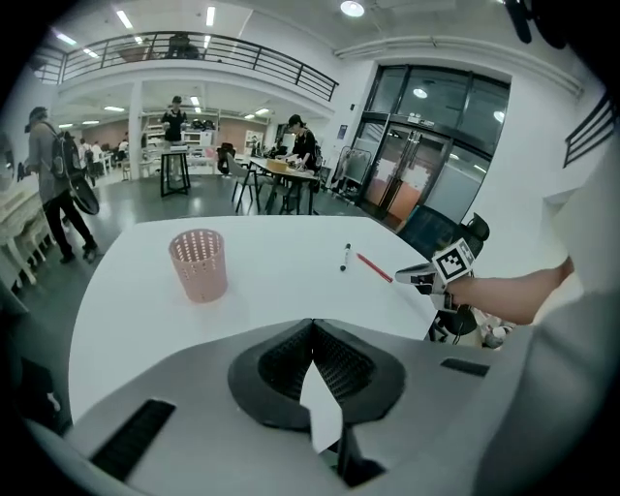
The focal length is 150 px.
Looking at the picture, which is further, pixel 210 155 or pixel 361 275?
pixel 210 155

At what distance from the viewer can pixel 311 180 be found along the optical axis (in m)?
1.767

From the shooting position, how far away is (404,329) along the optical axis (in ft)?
0.936

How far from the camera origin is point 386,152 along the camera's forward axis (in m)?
3.191

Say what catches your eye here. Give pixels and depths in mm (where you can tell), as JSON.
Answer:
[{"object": "holder", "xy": [199, 264], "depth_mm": 170}, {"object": "hall", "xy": [53, 179]}]

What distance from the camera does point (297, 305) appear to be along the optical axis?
275 mm

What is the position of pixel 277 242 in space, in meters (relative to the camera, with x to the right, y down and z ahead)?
(-0.098, -0.014, 0.424)

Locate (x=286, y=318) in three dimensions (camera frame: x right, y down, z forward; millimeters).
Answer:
(-44, 127, 246)

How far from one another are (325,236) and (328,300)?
0.276 m

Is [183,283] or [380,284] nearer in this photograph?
[183,283]

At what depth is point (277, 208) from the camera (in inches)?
96.48

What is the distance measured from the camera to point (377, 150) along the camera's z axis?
3.273 m

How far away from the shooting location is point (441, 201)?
97.66 inches

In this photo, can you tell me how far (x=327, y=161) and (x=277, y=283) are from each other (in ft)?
16.435

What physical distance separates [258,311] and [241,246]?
0.191 meters

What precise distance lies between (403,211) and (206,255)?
12.889ft

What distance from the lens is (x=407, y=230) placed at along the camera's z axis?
106.5 cm

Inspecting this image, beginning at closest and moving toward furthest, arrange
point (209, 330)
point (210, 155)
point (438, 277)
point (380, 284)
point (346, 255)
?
point (209, 330), point (438, 277), point (380, 284), point (346, 255), point (210, 155)
